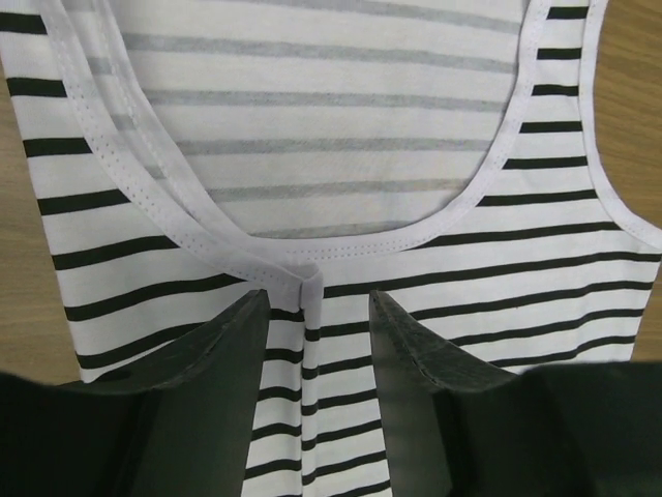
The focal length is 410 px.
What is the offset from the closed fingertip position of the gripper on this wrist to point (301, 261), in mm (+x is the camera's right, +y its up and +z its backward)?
(-8, 13, -27)

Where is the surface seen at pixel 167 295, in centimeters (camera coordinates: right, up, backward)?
(-6.7, -1.6, -16.1)

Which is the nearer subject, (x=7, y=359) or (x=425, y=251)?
(x=7, y=359)

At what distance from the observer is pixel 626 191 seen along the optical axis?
234 millimetres

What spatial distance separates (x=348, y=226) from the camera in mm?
181

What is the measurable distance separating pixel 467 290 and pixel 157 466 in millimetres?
175

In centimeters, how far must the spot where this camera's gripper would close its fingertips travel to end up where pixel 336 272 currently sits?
3.5

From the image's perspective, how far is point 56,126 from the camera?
0.453 feet

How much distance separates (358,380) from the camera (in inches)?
7.75

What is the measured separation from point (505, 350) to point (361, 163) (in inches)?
5.29

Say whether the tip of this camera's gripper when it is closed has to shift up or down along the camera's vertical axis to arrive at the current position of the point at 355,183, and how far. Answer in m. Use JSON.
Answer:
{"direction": "up", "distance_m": 0.047}

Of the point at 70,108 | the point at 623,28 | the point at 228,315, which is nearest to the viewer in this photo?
the point at 228,315

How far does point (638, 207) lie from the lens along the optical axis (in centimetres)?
24.0

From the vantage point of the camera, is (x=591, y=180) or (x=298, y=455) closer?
(x=298, y=455)

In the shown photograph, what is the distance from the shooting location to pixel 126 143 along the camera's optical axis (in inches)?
5.78

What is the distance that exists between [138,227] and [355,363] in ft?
0.372

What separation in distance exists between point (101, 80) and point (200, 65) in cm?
3.4

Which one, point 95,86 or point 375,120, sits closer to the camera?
point 95,86

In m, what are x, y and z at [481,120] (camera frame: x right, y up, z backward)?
(0.071, 0.064, -0.194)

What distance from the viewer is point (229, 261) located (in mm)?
167

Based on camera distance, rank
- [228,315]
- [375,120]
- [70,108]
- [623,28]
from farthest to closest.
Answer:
[623,28] > [375,120] > [70,108] > [228,315]

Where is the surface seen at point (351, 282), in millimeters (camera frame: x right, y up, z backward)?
(8, -13, -186)

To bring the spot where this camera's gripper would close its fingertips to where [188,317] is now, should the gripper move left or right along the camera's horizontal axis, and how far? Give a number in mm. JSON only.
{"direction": "left", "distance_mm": 54}

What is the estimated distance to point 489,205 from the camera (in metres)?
0.203

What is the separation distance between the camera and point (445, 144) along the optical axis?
0.189 meters

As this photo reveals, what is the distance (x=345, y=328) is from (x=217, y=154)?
95mm

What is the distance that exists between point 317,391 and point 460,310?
0.084m
